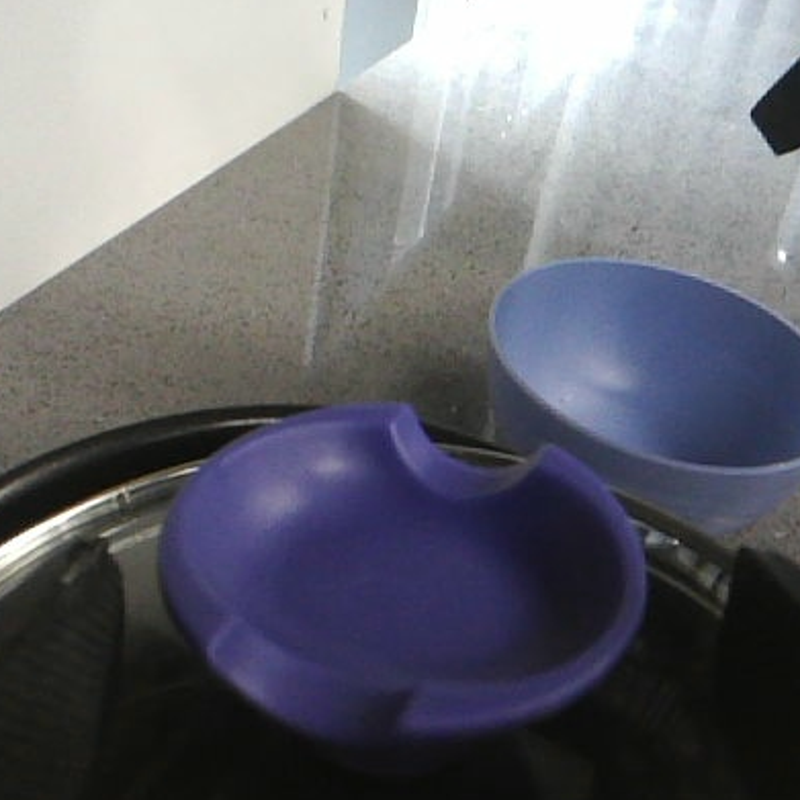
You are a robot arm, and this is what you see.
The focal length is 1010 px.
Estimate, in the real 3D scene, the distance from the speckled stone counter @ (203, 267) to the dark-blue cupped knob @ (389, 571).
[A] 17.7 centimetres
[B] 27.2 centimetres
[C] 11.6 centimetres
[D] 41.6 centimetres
[D]
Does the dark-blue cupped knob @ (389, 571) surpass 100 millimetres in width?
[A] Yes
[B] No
[B]
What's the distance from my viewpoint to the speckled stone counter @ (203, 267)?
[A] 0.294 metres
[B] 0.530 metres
[B]
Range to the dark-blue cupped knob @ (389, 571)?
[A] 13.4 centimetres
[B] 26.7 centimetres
[A]
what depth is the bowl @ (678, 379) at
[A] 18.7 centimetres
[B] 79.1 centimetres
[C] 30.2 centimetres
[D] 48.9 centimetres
[D]
